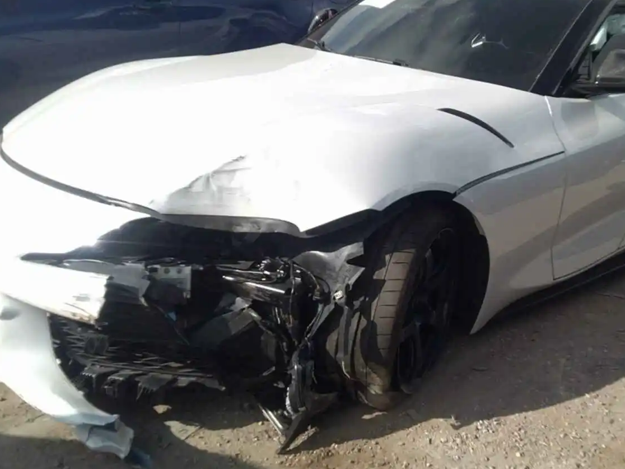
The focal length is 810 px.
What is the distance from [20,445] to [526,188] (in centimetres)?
194

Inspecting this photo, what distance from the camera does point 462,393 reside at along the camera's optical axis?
298 centimetres

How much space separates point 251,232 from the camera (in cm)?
261

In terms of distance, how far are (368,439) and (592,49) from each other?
6.44 feet

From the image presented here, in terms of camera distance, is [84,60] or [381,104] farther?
[84,60]

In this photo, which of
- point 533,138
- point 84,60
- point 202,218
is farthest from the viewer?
point 84,60

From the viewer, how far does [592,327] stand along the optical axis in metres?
3.48

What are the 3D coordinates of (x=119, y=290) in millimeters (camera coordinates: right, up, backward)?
(-562, -163, -2427)

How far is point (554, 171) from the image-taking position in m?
3.07

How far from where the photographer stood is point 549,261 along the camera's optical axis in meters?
3.22

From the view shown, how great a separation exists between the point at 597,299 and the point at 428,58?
54.8 inches

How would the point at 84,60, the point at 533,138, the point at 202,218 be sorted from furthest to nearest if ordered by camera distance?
the point at 84,60, the point at 533,138, the point at 202,218

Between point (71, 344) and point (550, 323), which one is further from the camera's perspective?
point (550, 323)

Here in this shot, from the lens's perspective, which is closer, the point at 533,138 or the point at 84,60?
the point at 533,138

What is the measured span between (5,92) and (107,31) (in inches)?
28.6

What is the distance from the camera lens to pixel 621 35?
12.1 ft

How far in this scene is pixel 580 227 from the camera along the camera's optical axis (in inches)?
130

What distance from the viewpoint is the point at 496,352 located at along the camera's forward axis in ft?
10.7

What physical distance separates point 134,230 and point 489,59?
1.72m

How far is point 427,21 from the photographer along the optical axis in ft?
12.2

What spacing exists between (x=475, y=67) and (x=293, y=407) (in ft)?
5.46

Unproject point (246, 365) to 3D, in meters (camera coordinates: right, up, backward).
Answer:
(-0.21, -0.42, -2.61)

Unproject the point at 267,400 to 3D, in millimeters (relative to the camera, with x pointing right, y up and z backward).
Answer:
(-145, -545, -2689)
